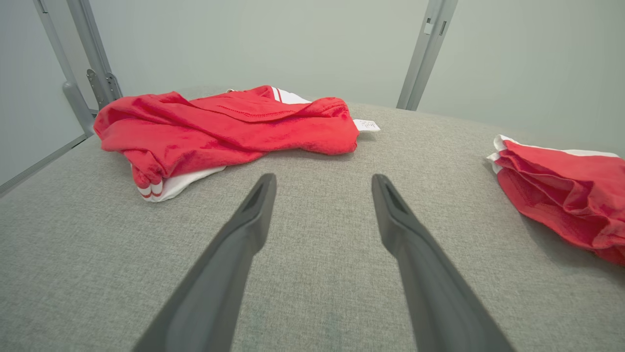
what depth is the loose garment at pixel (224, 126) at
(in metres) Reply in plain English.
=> Relative to the camera, the loose garment at pixel (224, 126) sits at a depth of 0.263 metres.
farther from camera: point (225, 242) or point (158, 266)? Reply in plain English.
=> For point (225, 242) versus point (158, 266), the deeper object is point (158, 266).
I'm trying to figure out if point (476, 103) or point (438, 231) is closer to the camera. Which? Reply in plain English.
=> Of point (476, 103) and point (438, 231), the lower depth value goes to point (438, 231).
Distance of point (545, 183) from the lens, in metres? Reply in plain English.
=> The scene depth at point (545, 183) is 0.216 metres.
